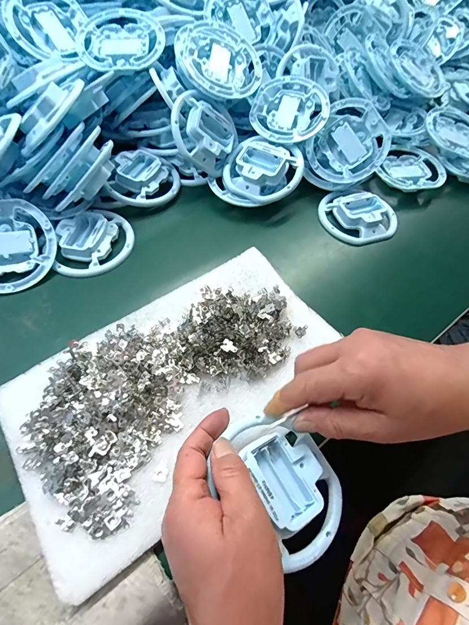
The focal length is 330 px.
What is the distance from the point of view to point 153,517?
25.1 cm

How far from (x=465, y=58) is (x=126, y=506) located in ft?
3.107

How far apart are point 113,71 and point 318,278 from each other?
35.2 centimetres

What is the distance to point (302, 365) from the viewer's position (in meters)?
0.257

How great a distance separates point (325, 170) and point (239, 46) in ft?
0.657

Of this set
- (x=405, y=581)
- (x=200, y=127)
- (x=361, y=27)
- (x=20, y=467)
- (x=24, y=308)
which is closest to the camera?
(x=20, y=467)

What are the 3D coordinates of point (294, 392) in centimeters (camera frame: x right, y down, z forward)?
(4.3, 5.8, 24.1)

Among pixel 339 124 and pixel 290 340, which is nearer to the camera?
pixel 290 340

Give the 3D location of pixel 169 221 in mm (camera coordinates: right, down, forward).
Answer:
(-85, -120, 437)

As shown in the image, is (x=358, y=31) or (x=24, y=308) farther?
(x=358, y=31)

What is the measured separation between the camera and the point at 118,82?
1.444 feet

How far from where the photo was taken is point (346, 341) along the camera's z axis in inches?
9.64

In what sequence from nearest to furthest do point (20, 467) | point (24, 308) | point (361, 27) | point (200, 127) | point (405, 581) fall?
1. point (20, 467)
2. point (405, 581)
3. point (24, 308)
4. point (200, 127)
5. point (361, 27)

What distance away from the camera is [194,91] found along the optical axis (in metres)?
0.426

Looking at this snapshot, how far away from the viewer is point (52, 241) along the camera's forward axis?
38.0 cm

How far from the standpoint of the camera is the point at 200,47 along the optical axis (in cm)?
42.7

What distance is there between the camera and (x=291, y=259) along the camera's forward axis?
1.375ft

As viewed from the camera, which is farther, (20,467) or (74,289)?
(74,289)

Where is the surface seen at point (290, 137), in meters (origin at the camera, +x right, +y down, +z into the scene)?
(0.075, -0.234, 0.447)

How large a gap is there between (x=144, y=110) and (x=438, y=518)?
0.632m

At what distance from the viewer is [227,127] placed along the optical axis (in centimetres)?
44.8

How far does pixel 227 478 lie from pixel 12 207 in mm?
368

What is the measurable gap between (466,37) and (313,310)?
0.723 meters
